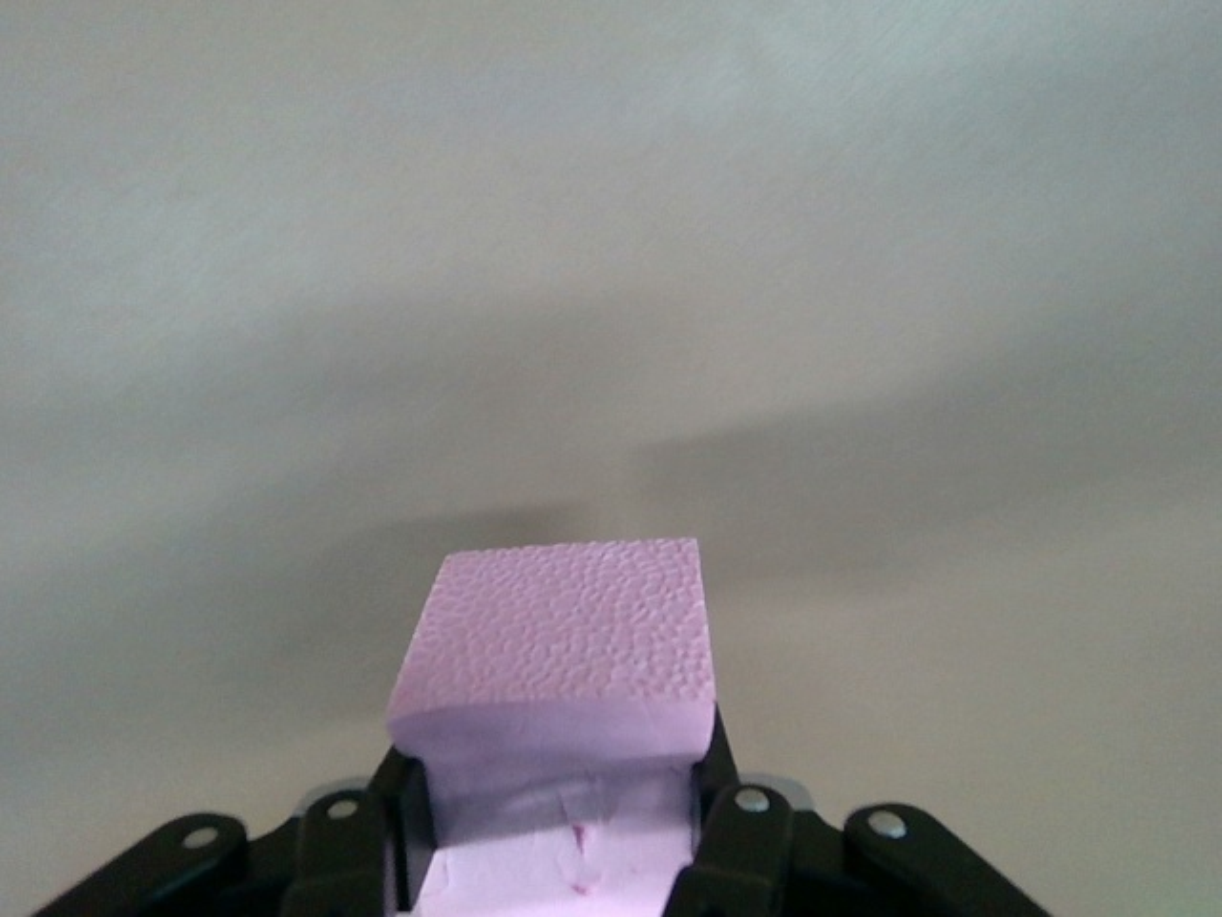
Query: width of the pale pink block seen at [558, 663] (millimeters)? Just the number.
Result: 56
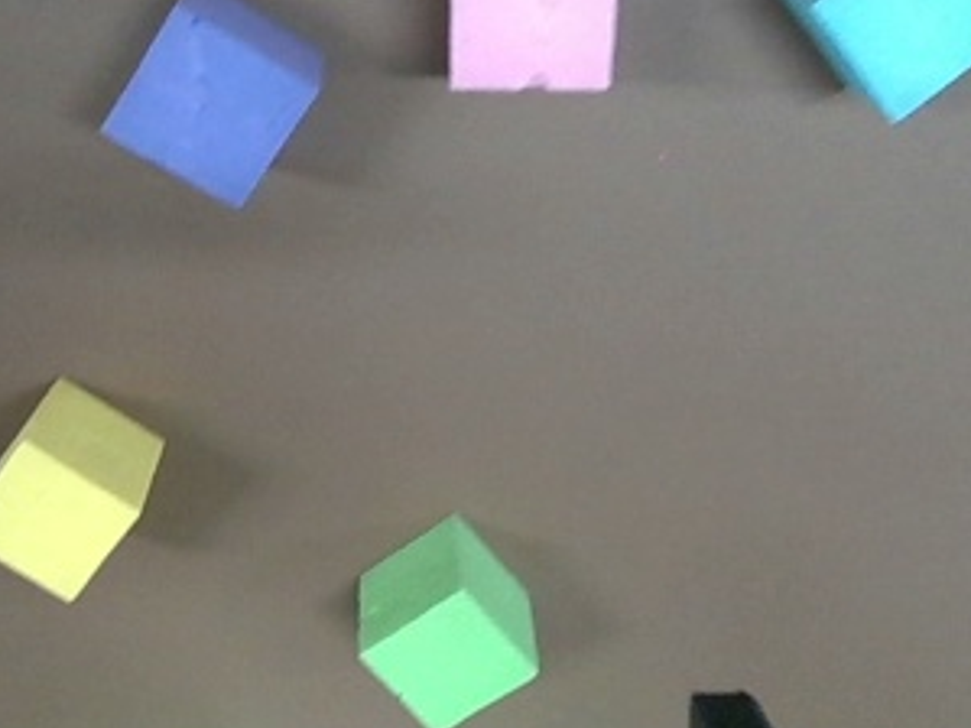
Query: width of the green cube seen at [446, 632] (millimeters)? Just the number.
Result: 81
